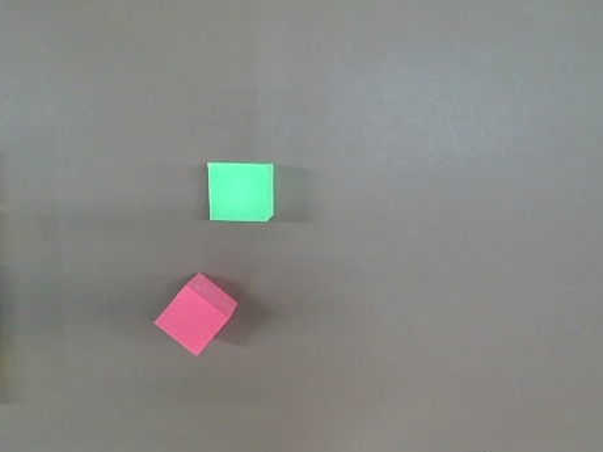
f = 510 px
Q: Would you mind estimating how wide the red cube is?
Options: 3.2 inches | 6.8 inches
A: 3.2 inches
